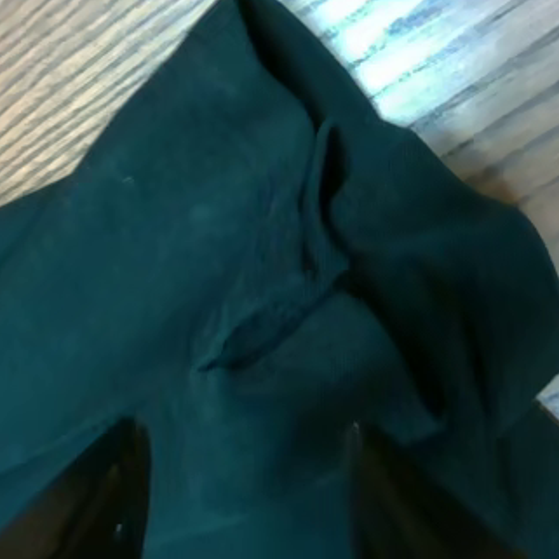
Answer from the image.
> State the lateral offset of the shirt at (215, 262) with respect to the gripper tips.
Left by 8 mm
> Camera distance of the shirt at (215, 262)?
159 mm
